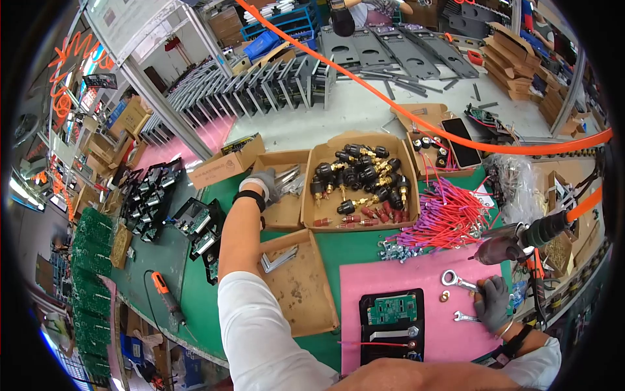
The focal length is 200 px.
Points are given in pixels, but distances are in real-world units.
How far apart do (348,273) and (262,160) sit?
0.40m

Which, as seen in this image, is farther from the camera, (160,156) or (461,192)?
(160,156)

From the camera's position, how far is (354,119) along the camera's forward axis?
0.63 metres

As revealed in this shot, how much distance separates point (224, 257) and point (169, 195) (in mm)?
604

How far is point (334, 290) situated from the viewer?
0.39m

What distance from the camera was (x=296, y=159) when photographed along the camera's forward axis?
540 mm

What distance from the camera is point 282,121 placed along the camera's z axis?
2.360 ft

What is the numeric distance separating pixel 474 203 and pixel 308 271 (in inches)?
16.55

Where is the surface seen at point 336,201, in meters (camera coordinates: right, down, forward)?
(0.054, 0.025, 0.485)

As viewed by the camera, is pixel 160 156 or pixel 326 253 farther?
pixel 160 156

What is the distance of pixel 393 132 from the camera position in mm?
557

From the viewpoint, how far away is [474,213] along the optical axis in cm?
34.7

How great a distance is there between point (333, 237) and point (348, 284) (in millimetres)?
114

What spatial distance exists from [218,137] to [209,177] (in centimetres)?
55.4

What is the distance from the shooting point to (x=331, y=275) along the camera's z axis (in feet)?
1.33

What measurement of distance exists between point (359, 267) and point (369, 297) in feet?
0.24

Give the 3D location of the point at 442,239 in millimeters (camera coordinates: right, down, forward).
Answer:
(276, 103, 360)

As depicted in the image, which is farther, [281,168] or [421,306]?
[281,168]

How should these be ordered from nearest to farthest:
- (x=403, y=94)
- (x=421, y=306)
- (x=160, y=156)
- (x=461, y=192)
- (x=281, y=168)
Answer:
(x=421, y=306) → (x=461, y=192) → (x=281, y=168) → (x=403, y=94) → (x=160, y=156)

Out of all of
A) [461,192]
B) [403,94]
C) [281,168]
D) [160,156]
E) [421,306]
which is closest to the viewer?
[421,306]

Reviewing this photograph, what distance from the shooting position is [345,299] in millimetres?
370

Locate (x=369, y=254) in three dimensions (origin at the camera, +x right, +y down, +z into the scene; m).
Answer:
(0.117, 0.136, 0.402)

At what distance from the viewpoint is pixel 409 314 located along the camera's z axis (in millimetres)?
287
